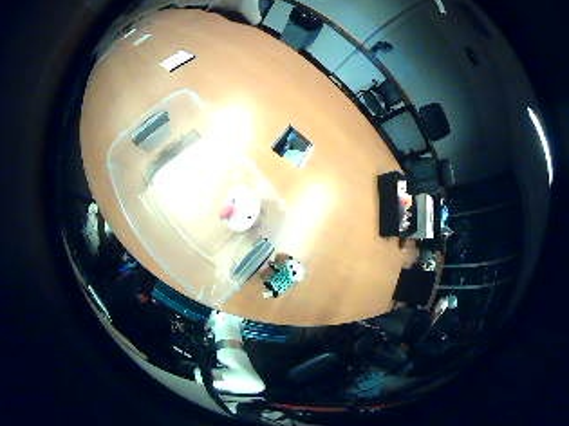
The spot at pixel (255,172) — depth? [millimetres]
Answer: Approx. 300 millimetres
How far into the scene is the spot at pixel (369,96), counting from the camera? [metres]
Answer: Approx. 1.298 metres
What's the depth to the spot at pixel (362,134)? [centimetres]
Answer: Approx. 71.1 centimetres
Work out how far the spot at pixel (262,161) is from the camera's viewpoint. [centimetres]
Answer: Approx. 47.7 centimetres
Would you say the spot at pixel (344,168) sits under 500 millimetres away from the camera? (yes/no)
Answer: No
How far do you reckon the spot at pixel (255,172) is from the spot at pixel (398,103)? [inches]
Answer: Approx. 103.1 inches
